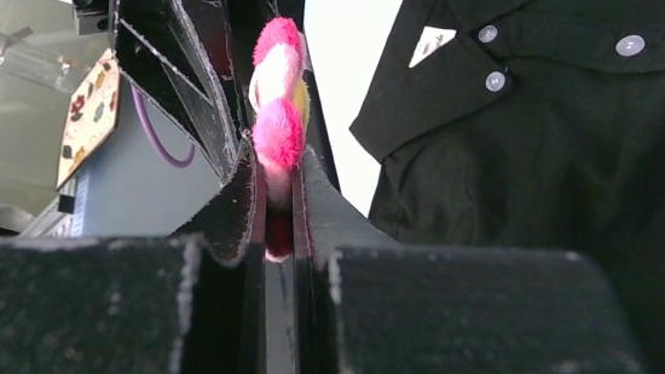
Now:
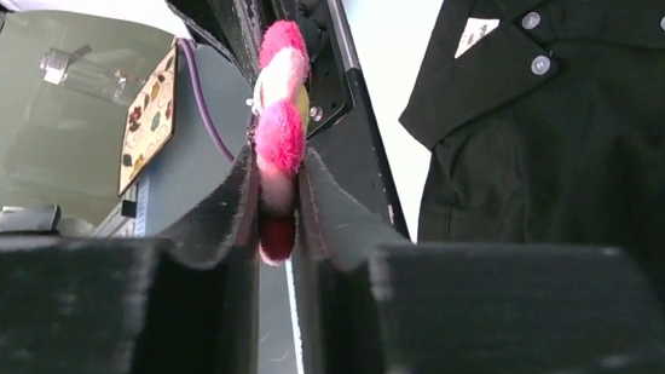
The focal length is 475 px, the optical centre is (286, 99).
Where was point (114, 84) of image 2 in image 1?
[56, 70]
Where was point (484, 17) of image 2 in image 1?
[440, 27]
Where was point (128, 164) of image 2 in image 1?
[68, 156]
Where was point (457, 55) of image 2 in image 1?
[412, 64]
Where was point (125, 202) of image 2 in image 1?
[62, 197]
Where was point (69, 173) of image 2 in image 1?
[7, 160]
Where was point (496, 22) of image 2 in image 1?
[452, 33]
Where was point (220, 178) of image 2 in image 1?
[163, 177]
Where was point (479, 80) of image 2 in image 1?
[433, 93]
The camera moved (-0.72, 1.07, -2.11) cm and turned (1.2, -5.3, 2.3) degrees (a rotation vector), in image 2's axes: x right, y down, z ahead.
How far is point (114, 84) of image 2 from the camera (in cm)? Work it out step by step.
Match in image 1: (56, 70)
Lens distortion: small
Without the rotation = (56, 70) rotated by (-1.2, 5.3, -2.3) degrees = (107, 89)
Parallax in x = 107 - 114 = -7 px, too small to triangulate
Depth ~ 97.6 cm
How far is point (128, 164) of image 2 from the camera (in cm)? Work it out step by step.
Match in image 1: (68, 156)
Lens distortion: small
Without the rotation = (68, 156) rotated by (-1.2, 5.3, -2.3) degrees = (121, 171)
Parallax in x = 121 - 128 = -7 px, too small to triangulate
Depth ~ 85.2 cm
